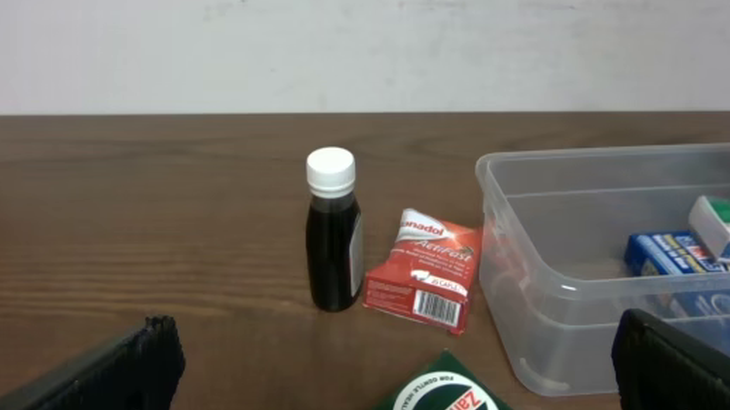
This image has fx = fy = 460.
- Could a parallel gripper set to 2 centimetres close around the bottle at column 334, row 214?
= No.
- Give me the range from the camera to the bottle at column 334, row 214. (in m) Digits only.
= 0.283
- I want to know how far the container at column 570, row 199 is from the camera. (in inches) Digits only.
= 12.3
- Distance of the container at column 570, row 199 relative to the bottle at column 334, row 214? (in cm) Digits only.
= 16.0
